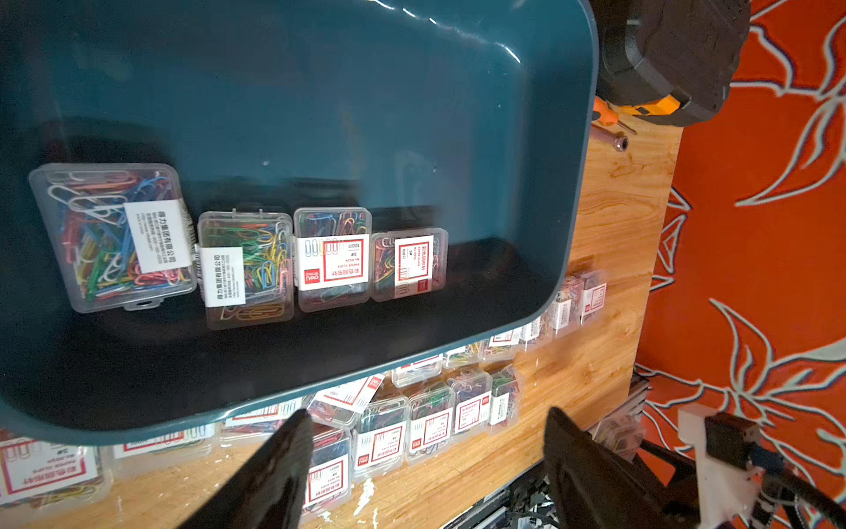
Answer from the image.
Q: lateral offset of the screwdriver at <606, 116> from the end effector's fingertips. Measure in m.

It's 0.209 m to the right.

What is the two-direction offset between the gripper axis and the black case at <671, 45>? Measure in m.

It's 0.240 m to the right and 0.130 m up.

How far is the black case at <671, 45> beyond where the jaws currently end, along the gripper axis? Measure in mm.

Estimated 285 mm.

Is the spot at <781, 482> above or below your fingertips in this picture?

In the picture, the spot at <781, 482> is below the fingertips.

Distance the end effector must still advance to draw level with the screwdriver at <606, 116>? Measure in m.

It's 0.317 m.

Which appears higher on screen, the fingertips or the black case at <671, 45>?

In the image, the black case at <671, 45> appears higher than the fingertips.

